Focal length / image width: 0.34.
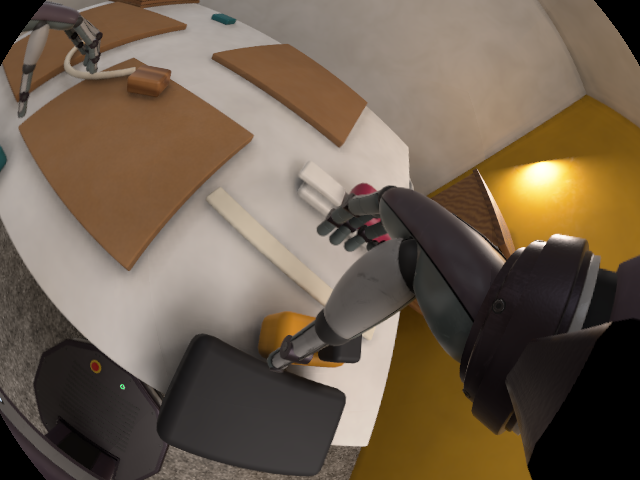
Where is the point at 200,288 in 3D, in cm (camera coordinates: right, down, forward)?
(-20.0, 8.1, 32.4)

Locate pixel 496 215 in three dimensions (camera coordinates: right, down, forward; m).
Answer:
(0.760, -0.105, 0.728)

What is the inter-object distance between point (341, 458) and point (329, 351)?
55.91 inches

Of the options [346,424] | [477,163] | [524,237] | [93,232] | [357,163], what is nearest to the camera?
[93,232]

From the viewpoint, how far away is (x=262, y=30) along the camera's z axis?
136.7 cm

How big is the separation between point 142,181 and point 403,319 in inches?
69.44

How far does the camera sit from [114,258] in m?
0.237

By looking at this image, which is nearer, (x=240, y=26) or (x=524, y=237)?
(x=240, y=26)

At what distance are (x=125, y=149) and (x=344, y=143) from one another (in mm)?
706

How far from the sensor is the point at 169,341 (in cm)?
25.9

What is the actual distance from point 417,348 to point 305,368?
126.0 cm

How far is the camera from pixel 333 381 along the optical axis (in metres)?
0.390

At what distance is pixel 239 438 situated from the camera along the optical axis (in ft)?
0.550

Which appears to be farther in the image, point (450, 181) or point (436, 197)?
point (450, 181)

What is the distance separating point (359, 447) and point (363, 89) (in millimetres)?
2871

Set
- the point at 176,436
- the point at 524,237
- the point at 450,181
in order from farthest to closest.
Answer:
the point at 450,181
the point at 524,237
the point at 176,436

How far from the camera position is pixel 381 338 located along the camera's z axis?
50.9 centimetres

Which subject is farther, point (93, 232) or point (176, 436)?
point (93, 232)

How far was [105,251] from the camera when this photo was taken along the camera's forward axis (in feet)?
0.782

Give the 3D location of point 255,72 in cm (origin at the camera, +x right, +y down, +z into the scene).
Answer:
(-23.3, -60.6, 60.9)

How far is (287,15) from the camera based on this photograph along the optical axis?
1.218 meters

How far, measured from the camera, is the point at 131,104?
30.8cm

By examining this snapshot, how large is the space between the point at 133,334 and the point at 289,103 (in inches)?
30.06
